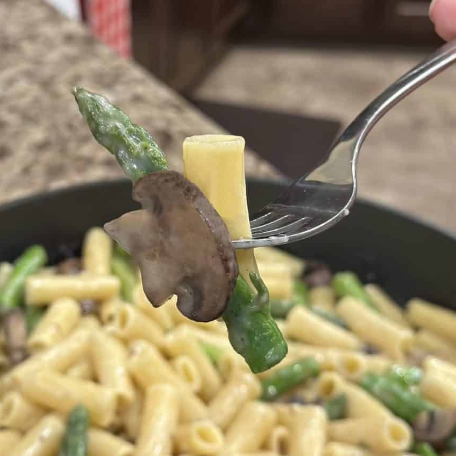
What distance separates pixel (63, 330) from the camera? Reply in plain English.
Its depth is about 0.370 m.
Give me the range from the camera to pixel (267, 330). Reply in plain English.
The depth is 0.241 m.
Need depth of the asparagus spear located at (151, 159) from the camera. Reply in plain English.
Looks like 0.246 m.
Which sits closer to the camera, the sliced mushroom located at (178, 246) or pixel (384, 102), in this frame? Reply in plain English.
The sliced mushroom located at (178, 246).
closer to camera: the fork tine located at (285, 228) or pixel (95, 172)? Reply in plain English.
Pretty sure it's the fork tine located at (285, 228).
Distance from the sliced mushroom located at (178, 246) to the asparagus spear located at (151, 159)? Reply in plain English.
About 0.029 m.
